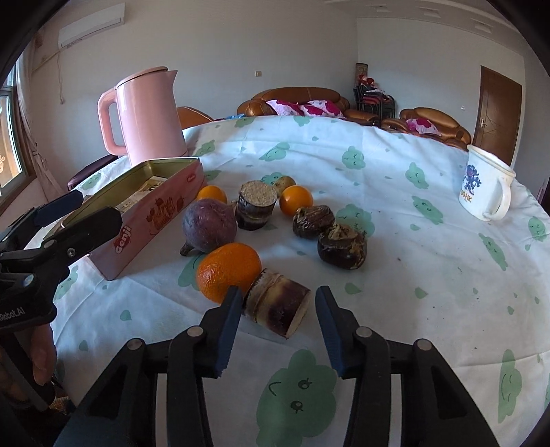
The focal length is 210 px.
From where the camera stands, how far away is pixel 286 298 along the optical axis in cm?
11.4

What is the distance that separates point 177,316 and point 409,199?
0.985ft

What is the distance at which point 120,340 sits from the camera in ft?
0.38

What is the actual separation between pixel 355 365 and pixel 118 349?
16.4 centimetres

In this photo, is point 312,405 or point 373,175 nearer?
point 312,405

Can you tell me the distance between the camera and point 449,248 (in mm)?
172

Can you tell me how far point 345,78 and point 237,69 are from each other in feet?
7.64

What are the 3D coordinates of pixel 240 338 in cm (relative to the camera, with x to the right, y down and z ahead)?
(-2.5, 6.7, 12.7)

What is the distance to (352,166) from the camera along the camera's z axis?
1.079ft

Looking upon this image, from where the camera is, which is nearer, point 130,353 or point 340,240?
point 130,353

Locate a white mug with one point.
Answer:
(485,187)

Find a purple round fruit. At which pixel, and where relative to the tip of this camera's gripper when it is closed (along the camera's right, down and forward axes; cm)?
(210, 225), offset (-5.5, -4.6, 3.4)

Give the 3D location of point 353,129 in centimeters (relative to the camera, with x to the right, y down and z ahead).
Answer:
(14.6, -20.8, 35.2)

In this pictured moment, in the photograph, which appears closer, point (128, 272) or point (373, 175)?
point (128, 272)

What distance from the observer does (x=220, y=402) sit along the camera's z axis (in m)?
0.09

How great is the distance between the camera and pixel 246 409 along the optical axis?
91 millimetres

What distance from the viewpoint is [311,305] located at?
0.470 ft

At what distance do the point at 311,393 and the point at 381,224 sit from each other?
179 mm

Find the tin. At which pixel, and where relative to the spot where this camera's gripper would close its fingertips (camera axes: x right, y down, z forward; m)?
[155,219], offset (-0.142, -0.056, 0.084)

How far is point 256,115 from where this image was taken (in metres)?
2.20
